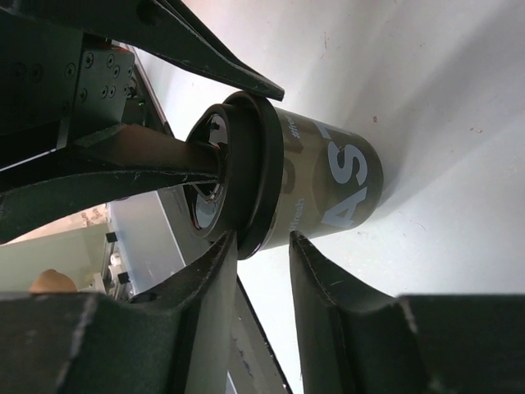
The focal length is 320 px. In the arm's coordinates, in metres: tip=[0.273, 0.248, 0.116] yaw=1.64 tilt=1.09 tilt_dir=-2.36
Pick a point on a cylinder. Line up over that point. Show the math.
Cylinder: at (303, 174)
Spot straight below the gripper: (267, 234)
Error right in the image ~ 0.007 m
Error up in the image ~ 0.028 m
Image right, in the arm's axes = (cos(yaw), sin(yaw)) = (cos(1.64), sin(1.64)) = (-0.069, 0.998)
Image up, in the arm's axes = (-sin(yaw), cos(yaw)) = (-0.998, -0.069)
Move = error right * image right + error up * image up = 0.007 * (-0.069, 0.998) + 0.028 * (-0.998, -0.069) = (-0.028, 0.005) m
Goal = tip + move = (0.273, 0.248) + (-0.028, 0.005) = (0.245, 0.253) m
Length of the move = sqrt((-0.028)**2 + 0.005**2) = 0.028 m
Lined up to begin with (within 0.02 m)? 0.028 >= 0.02, so no
